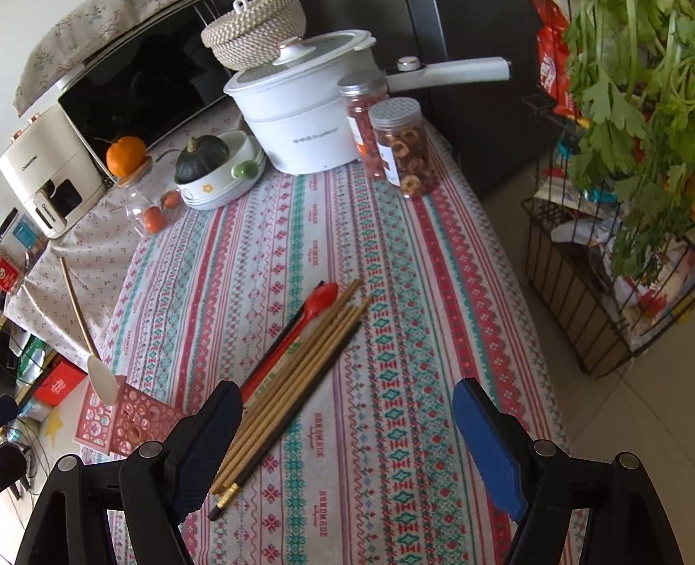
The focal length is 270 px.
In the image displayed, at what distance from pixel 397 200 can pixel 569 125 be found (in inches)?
9.69

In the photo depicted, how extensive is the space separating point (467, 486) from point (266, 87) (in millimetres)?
479

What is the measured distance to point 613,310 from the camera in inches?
12.72

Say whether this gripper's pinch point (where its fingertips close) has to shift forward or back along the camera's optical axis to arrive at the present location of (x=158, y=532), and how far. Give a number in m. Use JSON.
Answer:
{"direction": "back", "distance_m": 0.087}

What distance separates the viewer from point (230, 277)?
0.41 meters

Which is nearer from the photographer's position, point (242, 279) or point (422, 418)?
point (422, 418)

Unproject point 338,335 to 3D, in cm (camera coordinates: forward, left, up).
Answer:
(31.2, 1.0, -4.2)

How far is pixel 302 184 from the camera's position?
0.48 meters

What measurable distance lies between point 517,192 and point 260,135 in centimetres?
66.1

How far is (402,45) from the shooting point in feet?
1.62

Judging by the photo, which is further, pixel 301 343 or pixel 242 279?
pixel 242 279

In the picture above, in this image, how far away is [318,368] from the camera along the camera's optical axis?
29.7 cm

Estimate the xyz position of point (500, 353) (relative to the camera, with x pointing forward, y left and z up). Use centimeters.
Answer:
(24.8, -12.9, -5.2)

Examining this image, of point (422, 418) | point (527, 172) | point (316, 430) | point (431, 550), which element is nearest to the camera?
point (431, 550)

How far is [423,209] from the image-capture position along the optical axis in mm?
382

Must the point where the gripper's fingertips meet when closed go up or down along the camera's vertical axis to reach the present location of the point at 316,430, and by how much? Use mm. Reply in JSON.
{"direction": "down", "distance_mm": 86}

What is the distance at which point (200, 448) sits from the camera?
7.5 centimetres

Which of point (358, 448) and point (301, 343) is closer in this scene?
point (358, 448)

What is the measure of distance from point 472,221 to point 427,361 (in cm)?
17.6

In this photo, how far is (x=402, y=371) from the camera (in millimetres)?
276

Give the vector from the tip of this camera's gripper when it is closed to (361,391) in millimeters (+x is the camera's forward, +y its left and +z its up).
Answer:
(146, -10, -52)

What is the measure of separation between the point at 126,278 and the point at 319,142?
432 mm

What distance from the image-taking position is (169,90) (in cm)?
49.9

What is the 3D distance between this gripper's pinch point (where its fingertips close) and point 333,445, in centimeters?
15.6

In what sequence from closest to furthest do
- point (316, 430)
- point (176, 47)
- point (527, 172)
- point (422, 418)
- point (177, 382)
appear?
point (422, 418) → point (316, 430) → point (177, 382) → point (176, 47) → point (527, 172)

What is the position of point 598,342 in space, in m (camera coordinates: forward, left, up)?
(0.374, -0.380, -0.076)

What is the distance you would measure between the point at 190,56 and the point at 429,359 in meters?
0.72
